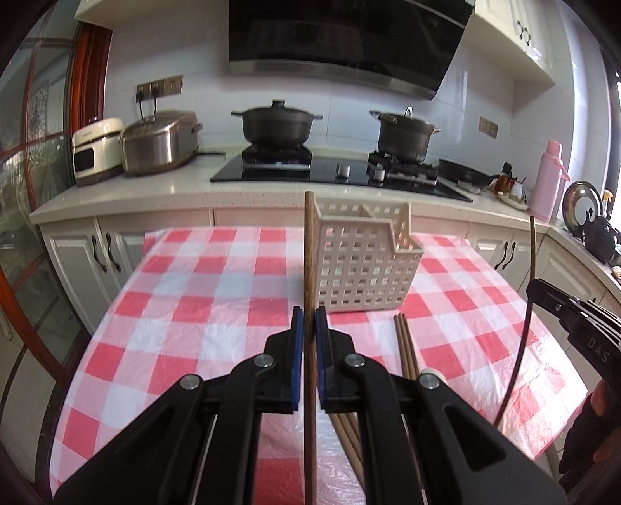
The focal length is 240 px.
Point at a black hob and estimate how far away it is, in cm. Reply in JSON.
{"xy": [322, 171], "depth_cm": 69.7}
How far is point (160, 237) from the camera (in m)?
0.493
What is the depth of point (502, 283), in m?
0.426
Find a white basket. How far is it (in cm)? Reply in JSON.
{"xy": [367, 253], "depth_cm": 28.2}
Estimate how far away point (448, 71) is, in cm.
81.3
